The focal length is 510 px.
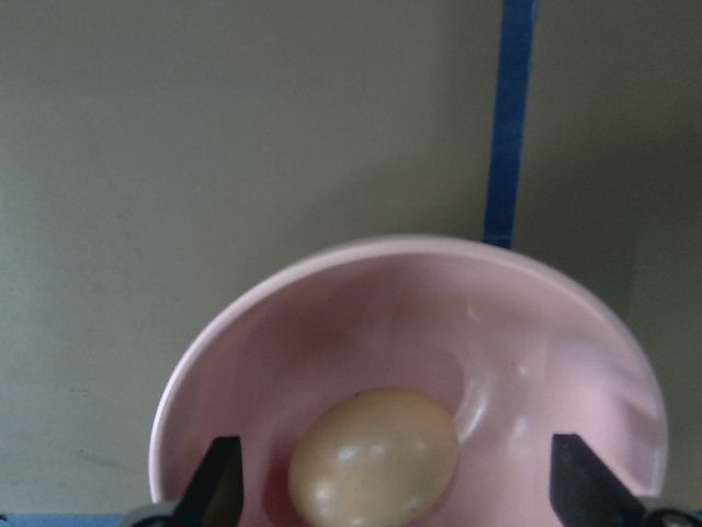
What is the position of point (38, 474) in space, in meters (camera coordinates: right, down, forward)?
(-0.124, 0.083, 0.197)

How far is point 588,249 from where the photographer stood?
0.172 m

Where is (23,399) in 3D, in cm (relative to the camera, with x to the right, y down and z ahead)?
(-12.3, 5.0, 18.7)

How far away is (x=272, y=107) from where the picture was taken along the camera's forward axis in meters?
0.156

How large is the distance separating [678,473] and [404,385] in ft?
0.402

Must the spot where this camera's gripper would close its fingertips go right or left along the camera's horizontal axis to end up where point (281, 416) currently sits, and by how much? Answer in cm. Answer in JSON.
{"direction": "left", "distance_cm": 3.7}

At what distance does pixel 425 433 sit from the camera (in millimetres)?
164

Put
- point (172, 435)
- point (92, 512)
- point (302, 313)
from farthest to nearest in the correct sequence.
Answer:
point (92, 512) > point (302, 313) > point (172, 435)

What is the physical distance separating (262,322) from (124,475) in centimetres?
10.4

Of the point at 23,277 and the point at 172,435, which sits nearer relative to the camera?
the point at 172,435

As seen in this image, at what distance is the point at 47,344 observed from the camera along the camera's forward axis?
18.0 cm

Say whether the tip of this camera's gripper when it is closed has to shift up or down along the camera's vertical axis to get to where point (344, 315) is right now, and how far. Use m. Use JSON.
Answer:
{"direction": "up", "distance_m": 0.042}

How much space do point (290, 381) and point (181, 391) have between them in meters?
0.048

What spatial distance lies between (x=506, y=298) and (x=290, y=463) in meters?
0.095

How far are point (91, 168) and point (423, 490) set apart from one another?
0.148 m

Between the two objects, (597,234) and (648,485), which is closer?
(648,485)

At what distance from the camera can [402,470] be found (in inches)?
6.42

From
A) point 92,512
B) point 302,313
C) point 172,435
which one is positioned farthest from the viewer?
point 92,512

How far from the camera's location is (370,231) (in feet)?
0.544

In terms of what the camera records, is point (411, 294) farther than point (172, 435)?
Yes

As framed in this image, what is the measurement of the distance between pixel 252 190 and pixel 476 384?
10.0 cm

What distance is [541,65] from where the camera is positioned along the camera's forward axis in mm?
154

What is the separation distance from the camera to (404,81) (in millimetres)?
154

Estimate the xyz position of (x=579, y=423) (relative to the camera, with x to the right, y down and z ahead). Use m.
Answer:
(0.066, 0.048, 0.150)

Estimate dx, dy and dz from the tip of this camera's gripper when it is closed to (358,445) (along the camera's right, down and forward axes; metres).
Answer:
(-0.011, 0.000, 0.003)

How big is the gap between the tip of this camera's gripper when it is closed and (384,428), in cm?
0.6

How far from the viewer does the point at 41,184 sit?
163 mm
